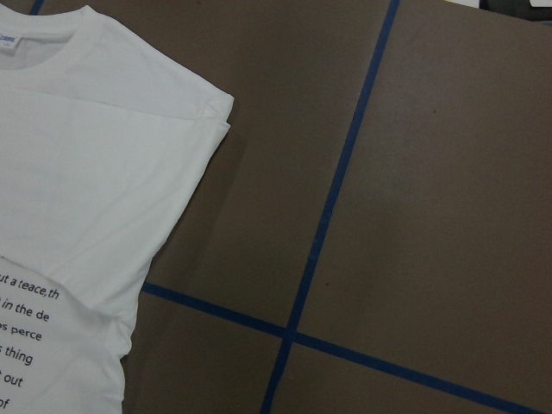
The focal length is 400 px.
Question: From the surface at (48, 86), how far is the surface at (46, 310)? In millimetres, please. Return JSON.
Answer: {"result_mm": 246}

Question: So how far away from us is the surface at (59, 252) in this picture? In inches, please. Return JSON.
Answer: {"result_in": 15.7}

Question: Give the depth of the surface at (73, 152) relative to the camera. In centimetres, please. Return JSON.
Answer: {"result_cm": 43.0}

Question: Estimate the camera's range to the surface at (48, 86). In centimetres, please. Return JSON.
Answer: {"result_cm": 44.8}

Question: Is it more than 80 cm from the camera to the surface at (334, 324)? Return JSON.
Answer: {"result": false}

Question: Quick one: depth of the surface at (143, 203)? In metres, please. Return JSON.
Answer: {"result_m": 0.411}

